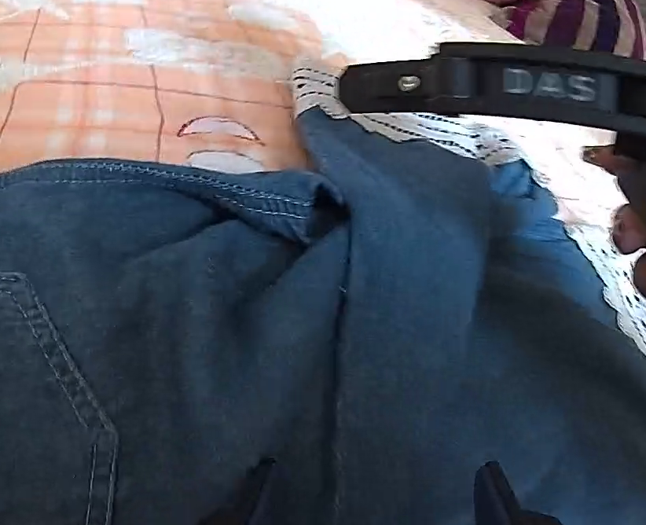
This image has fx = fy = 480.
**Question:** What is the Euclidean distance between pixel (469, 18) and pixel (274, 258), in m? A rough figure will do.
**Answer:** 0.85 metres.

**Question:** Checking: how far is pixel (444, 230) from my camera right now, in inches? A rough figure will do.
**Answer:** 8 inches.

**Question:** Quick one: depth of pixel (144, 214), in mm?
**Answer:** 159 millimetres.

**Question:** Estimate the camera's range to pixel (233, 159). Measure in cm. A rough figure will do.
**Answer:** 22 centimetres.

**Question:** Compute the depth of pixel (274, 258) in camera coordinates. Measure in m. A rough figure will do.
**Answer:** 0.17 metres.

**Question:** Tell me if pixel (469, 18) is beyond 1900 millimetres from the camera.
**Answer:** No.

